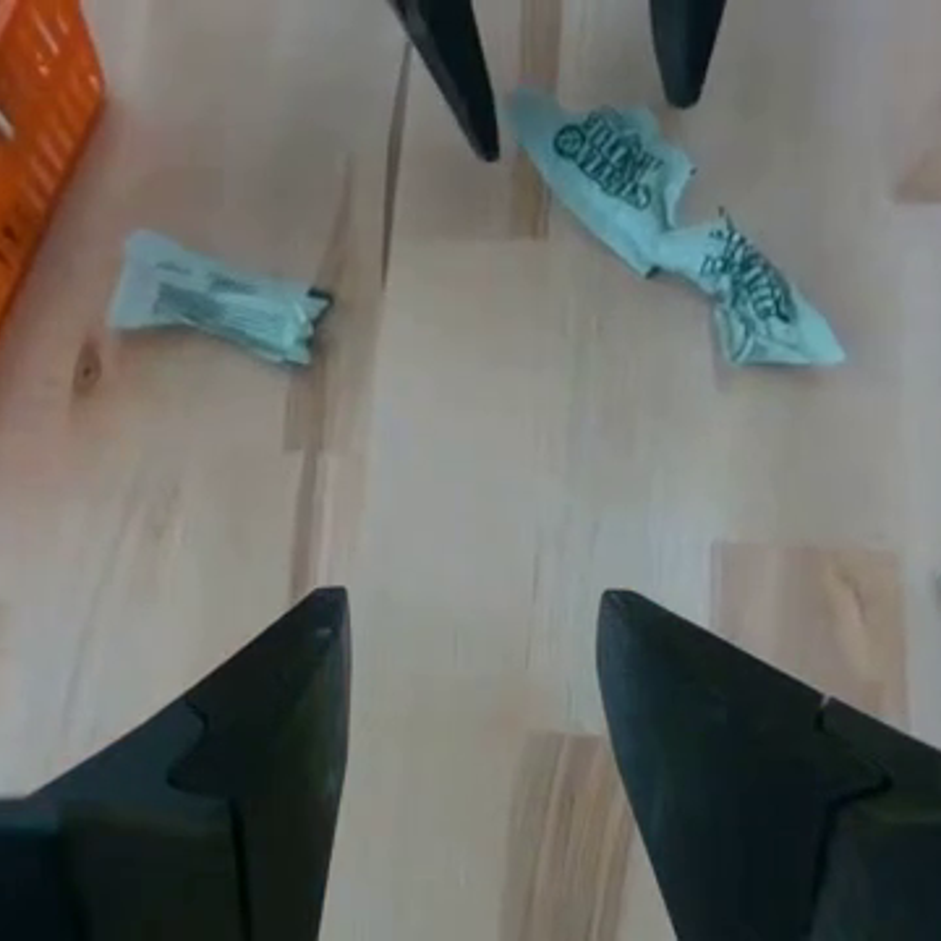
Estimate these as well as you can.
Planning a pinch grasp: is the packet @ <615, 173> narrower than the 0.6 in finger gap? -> no
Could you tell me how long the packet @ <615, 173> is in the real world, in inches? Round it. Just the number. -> 2
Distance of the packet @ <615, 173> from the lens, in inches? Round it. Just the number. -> 9
